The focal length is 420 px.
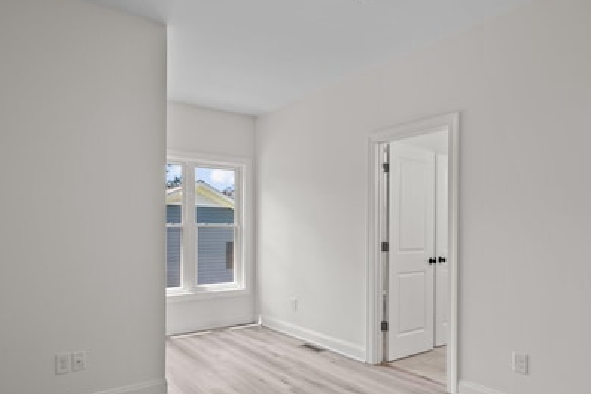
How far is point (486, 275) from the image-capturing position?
9.63 ft

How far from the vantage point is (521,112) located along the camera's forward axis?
2840 millimetres

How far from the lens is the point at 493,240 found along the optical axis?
292cm

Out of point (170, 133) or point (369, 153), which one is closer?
point (369, 153)

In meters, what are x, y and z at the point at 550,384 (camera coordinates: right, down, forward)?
(1.53, 1.14, 2.55)

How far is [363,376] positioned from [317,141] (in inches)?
91.9

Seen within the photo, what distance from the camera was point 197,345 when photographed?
4.13 metres

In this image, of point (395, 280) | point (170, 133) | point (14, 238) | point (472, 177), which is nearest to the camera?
point (14, 238)

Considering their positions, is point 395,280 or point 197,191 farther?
point 197,191

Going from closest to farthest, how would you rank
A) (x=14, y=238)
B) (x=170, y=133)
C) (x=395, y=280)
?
1. (x=14, y=238)
2. (x=395, y=280)
3. (x=170, y=133)

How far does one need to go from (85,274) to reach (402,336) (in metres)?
2.81

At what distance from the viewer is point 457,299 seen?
3.05 metres

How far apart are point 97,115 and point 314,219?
2379 mm

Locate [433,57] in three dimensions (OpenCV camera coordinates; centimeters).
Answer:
(104, -104, 341)

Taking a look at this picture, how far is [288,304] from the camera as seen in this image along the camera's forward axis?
4.72 meters

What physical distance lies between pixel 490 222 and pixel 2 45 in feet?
10.6

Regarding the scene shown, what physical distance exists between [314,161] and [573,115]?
7.72ft

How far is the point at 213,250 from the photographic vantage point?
5022mm

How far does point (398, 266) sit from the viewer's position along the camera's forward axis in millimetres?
3929

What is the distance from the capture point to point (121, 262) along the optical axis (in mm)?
2772

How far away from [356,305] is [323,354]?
0.58 metres

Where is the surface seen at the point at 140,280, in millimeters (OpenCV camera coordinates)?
(-1083, 587, 2843)

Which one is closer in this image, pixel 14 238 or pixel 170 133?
pixel 14 238
